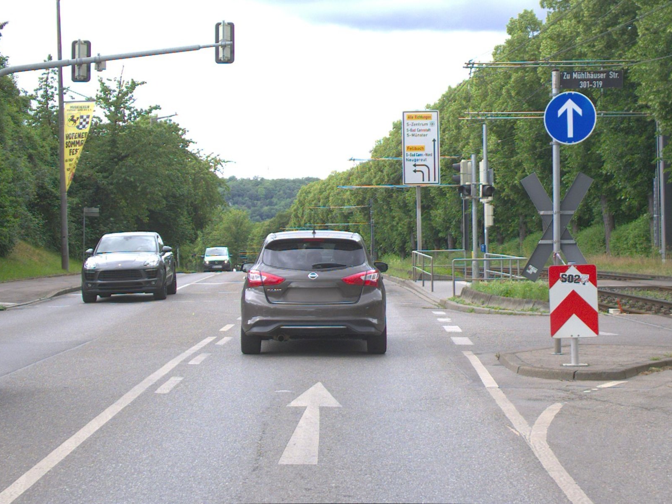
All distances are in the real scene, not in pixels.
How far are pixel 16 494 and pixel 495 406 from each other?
17.0 ft

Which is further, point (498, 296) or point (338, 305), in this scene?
point (498, 296)

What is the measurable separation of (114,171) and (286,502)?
6255 centimetres

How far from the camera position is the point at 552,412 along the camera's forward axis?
11872 millimetres

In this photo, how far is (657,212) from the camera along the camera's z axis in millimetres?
58480

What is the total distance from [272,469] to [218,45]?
81.3 feet

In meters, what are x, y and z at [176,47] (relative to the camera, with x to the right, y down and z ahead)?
(-3.64, -4.64, 32.89)

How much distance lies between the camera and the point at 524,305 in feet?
93.0

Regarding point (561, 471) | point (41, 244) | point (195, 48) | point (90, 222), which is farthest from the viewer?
point (90, 222)

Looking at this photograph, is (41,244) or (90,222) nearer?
(41,244)

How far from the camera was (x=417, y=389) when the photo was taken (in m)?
13.7

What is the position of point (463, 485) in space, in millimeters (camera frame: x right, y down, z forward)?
(774, 1407, 8729)

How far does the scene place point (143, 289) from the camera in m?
33.9

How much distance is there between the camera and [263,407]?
12.4 m

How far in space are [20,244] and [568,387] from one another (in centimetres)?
3974

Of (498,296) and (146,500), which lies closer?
(146,500)

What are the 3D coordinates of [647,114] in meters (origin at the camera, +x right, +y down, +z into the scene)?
(12.34, -5.40, 57.01)

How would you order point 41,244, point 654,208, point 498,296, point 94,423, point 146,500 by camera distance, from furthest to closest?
point 654,208
point 41,244
point 498,296
point 94,423
point 146,500

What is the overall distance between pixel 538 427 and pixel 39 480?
407 centimetres

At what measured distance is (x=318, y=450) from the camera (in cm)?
990

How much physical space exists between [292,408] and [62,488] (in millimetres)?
3915

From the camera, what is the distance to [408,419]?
37.9 feet

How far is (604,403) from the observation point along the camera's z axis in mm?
12580
